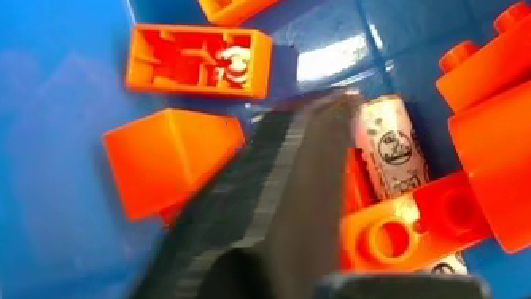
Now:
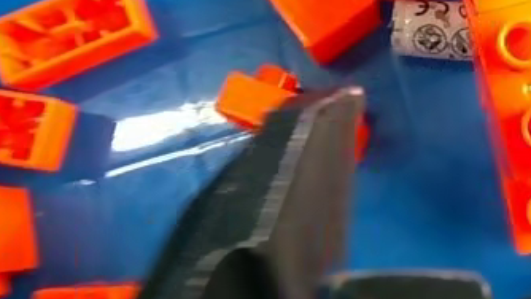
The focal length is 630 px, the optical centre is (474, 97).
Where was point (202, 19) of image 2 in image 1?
out of view
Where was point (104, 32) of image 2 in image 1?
out of view
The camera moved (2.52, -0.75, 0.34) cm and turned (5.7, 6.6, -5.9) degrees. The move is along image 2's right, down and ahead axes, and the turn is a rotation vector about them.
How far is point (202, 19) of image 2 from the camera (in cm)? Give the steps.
Match in image 1: out of view, so can't triangulate
Estimated depth ≈ 14.8 cm
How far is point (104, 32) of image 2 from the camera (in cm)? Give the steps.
Match in image 1: out of view, so can't triangulate
Estimated depth ≈ 13.4 cm
